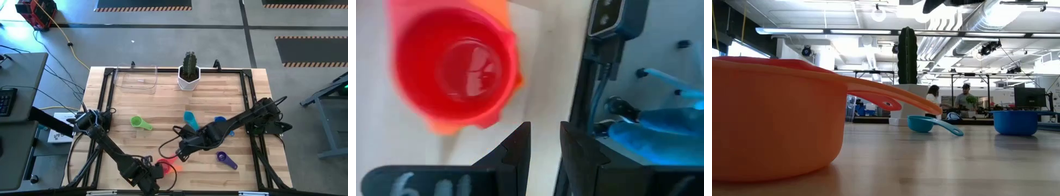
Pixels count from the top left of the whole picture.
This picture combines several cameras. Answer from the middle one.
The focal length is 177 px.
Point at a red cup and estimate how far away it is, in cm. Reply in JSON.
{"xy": [456, 74], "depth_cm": 15.3}
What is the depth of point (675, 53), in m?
1.175
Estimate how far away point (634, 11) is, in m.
0.143
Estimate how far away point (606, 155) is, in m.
0.065
